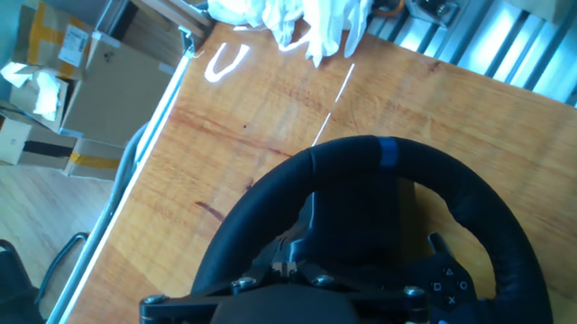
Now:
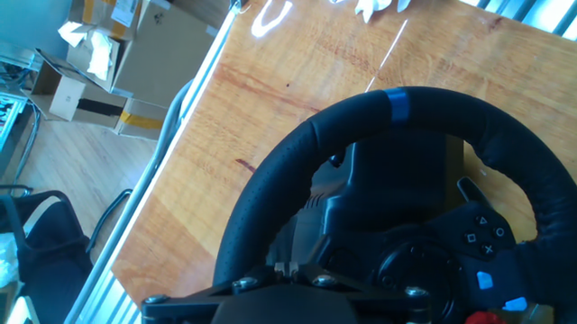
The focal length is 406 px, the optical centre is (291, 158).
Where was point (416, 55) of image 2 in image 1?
[365, 97]
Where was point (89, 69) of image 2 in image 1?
[36, 110]
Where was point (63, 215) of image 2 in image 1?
[9, 266]
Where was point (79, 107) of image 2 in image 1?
[25, 150]
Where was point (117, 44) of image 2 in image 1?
[65, 84]
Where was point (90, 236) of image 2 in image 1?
[39, 285]
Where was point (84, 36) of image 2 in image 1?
[29, 76]
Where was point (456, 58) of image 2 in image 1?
[401, 100]
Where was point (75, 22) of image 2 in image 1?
[19, 62]
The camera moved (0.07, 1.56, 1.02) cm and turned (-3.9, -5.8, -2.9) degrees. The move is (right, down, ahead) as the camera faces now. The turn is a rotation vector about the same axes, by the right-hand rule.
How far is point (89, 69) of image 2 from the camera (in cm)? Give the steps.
Match in image 1: (36, 110)
Lens distortion: small
Without the rotation = (36, 110) rotated by (3.9, 5.8, 2.9) degrees = (91, 74)
Disparity in y = 74 - 69 = 5 px, too small to triangulate
Depth by eye ≈ 156.0 cm
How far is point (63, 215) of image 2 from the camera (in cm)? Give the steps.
Match in image 1: (9, 266)
Lens distortion: small
Without the rotation = (9, 266) rotated by (3.9, 5.8, 2.9) degrees = (65, 219)
Disparity in y = 219 - 215 = 4 px, too small to triangulate
Depth by eye ≈ 156.7 cm
